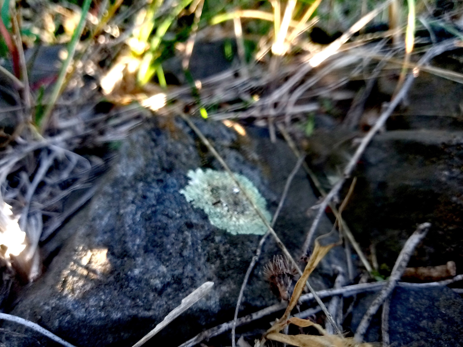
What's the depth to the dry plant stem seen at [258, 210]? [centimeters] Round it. Roughly 19 centimeters
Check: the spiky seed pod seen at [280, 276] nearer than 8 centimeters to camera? No
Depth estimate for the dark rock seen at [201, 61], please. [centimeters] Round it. Roughly 30 centimeters
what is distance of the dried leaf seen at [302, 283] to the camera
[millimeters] Roughly 149 millimeters
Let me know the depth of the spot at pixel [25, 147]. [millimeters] Roughly 199 millimeters
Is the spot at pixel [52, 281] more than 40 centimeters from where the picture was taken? No
